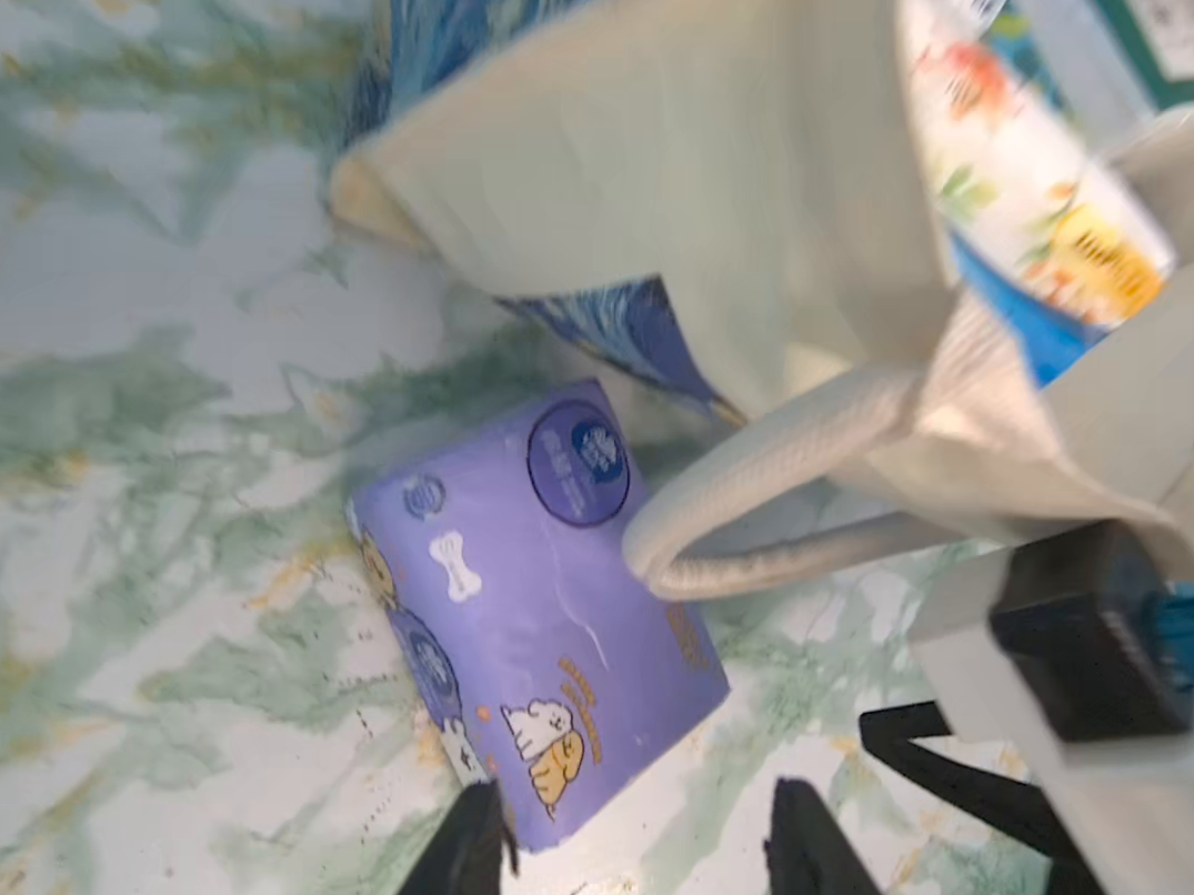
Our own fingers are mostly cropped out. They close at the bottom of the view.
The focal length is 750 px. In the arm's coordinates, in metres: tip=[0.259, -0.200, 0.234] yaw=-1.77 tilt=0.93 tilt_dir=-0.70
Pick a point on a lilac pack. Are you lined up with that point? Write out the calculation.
Lilac pack: pixel (569, 673)
Going straight down, the gripper lands at: (623, 821)
Gap right in the picture ≈ 0.079 m (measured parallel to the ground, though from here the point appears left of the landing spot)
Gap up in the picture ≈ 0.014 m
Picture right, in the arm's axes = (cos(yaw), sin(yaw)) = (cos(-1.77), sin(-1.77)) = (-0.198, -0.980)
Picture up, in the arm's axes = (-sin(yaw), cos(yaw)) = (0.980, -0.198)
Move = gap right * picture right + gap up * picture up = 0.079 * (-0.198, -0.980) + 0.014 * (0.980, -0.198) = (-0.002, -0.080) m
Goal = tip + move = (0.259, -0.200) + (-0.002, -0.080) = (0.257, -0.280) m
Distance to move = sqrt((-0.002)^2 + (-0.080)^2) = 0.080 m
Lined up (within 0.02 m)? 0.080 >= 0.02, so no
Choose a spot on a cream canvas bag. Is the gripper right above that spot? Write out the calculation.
Cream canvas bag: pixel (672, 146)
Going straight down, the gripper lands at: (623, 821)
Gap right in the picture ≈ 0.027 m
Gap up in the picture ≈ 0.118 m
Picture right, in the arm's axes = (cos(yaw), sin(yaw)) = (cos(-1.77), sin(-1.77)) = (-0.198, -0.980)
Picture up, in the arm's axes = (-sin(yaw), cos(yaw)) = (0.980, -0.198)
Move = gap right * picture right + gap up * picture up = 0.027 * (-0.198, -0.980) + 0.118 * (0.980, -0.198) = (0.110, -0.050) m
Goal = tip + move = (0.259, -0.200) + (0.110, -0.050) = (0.369, -0.250) m
Distance to move = sqrt(0.110^2 + (-0.050)^2) = 0.121 m
Lined up (within 0.02 m)? 0.121 >= 0.02, so no
